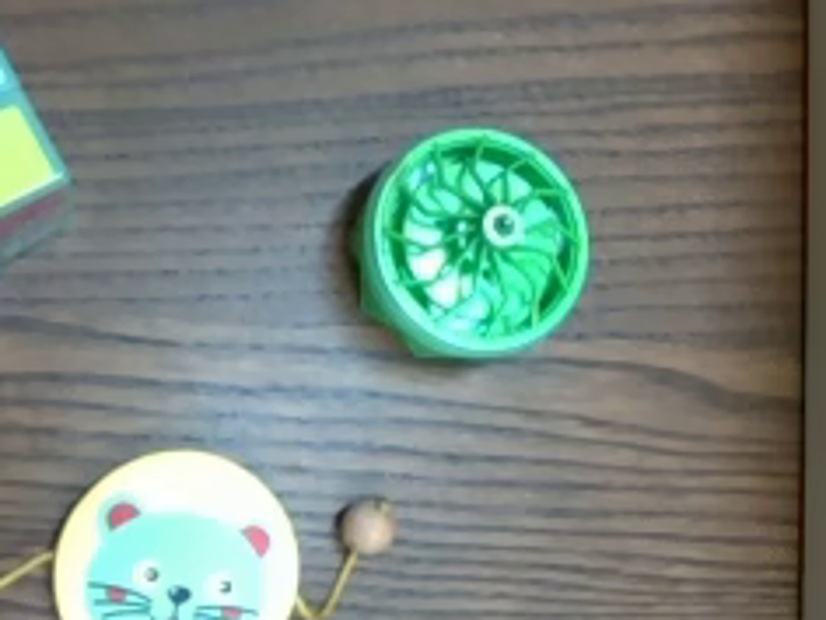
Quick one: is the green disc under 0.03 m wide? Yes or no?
no
